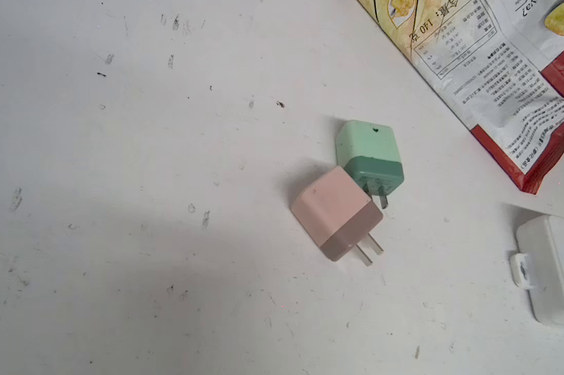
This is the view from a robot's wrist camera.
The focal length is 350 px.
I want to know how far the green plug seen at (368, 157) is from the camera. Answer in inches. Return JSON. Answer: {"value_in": 9.5}
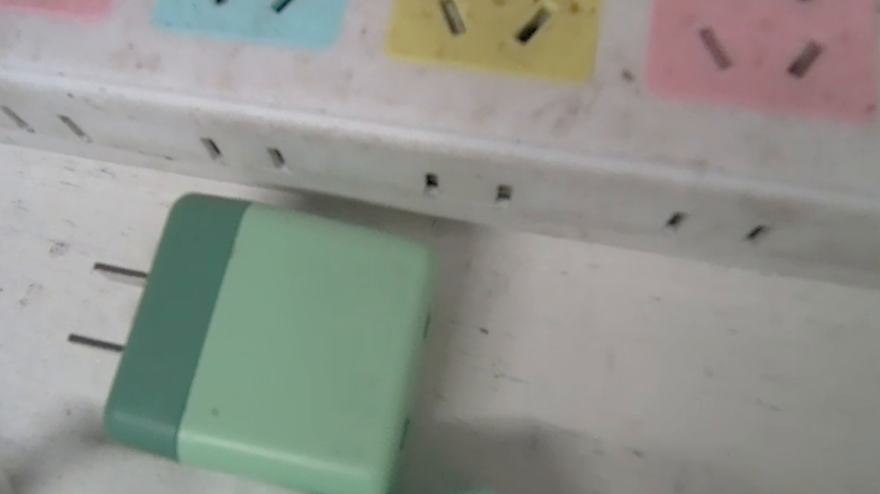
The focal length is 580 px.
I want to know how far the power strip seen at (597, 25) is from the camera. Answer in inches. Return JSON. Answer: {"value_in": 3.6}
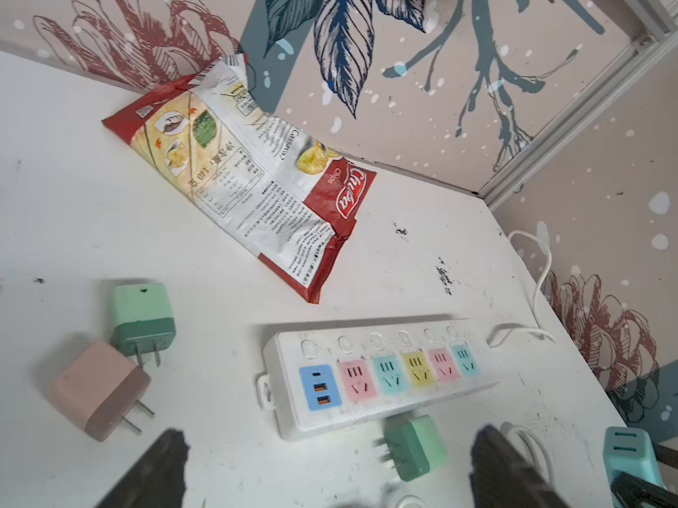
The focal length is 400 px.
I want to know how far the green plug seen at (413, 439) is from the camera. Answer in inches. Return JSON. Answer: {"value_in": 14.1}
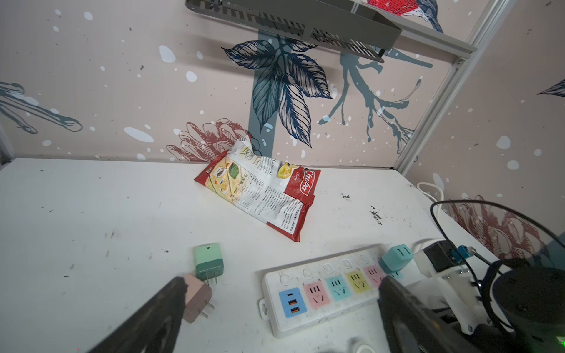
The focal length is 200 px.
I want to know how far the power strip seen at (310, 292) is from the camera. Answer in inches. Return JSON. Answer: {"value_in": 12.2}
